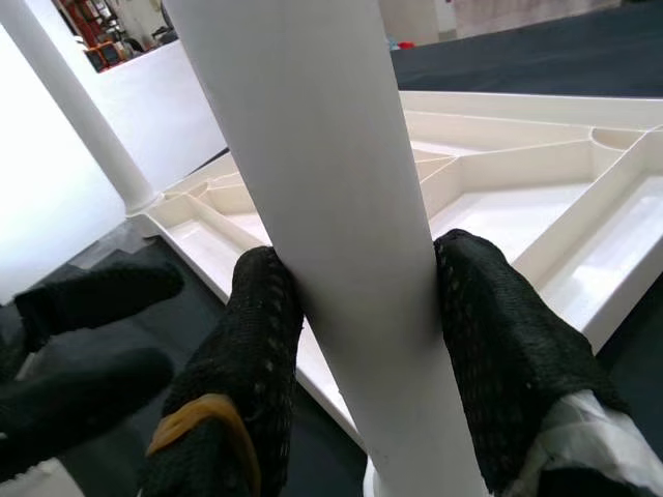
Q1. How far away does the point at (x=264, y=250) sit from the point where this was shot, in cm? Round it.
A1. About 9 cm

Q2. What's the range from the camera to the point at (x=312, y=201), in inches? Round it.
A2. About 3 in

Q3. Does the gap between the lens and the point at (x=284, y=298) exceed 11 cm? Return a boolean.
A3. False

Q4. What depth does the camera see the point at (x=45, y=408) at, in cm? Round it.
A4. About 12 cm

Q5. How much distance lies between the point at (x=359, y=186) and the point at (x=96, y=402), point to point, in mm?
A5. About 108 mm

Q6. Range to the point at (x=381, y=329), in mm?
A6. About 86 mm

